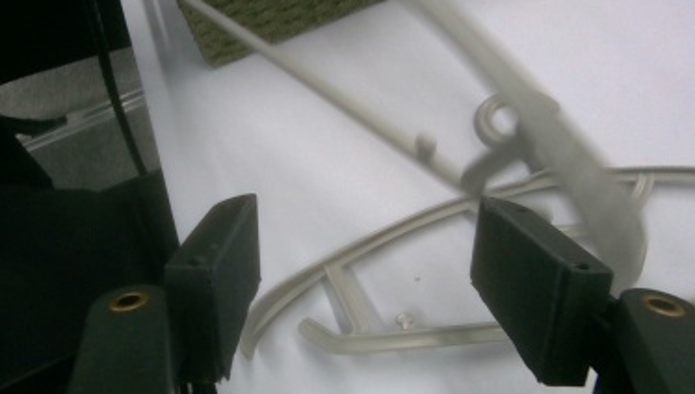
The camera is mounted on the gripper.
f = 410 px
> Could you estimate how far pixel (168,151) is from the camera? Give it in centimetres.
33.4
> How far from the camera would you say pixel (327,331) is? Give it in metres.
0.227
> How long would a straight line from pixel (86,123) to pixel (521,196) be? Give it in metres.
1.348
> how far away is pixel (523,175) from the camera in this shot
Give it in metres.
0.292
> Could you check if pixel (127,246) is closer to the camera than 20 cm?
no
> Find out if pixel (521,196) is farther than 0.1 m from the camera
yes
